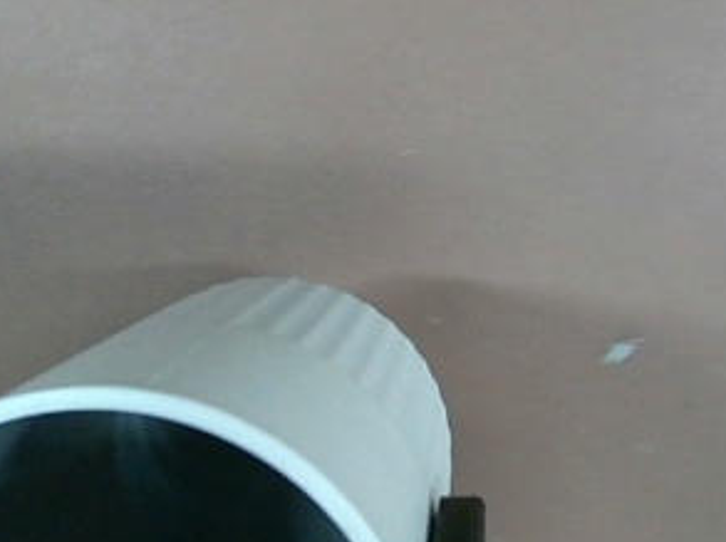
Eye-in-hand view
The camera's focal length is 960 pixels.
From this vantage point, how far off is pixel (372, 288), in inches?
approx. 9.9 in

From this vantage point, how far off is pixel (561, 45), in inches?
approx. 9.3 in

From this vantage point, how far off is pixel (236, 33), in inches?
approx. 9.8 in

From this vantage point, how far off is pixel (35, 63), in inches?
approx. 10.2 in

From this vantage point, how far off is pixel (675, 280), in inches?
approx. 9.4 in

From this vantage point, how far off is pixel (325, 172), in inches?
approx. 9.8 in

